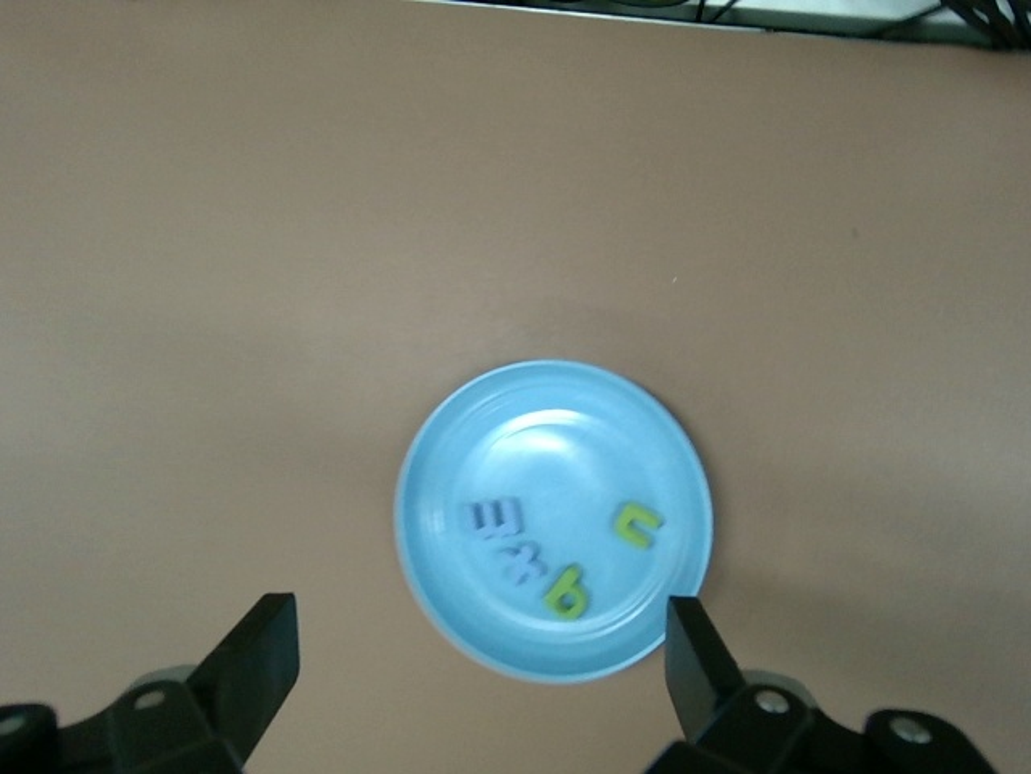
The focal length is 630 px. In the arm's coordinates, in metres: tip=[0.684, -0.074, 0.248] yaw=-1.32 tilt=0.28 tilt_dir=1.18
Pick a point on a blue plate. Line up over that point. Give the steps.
Blue plate: at (553, 515)
Where the gripper would land: (592, 518)
Error right in the image ≈ -0.025 m
Error up in the image ≈ 0.001 m
Image right, in the arm's axes = (cos(yaw), sin(yaw)) = (cos(-1.32), sin(-1.32)) = (0.248, -0.969)
Image up, in the arm's axes = (-sin(yaw), cos(yaw)) = (0.969, 0.248)
Move = error right × image right + error up × image up = -0.025 × (0.248, -0.969) + 0.001 × (0.969, 0.248) = (-0.005, 0.024) m
Target = tip + move = (0.684, -0.074) + (-0.005, 0.024) = (0.679, -0.050) m
Length of the move = √((-0.005)² + 0.024²) = 0.025 m
Lined up to begin with (within 0.02 m)? 0.025 ≥ 0.02, so no
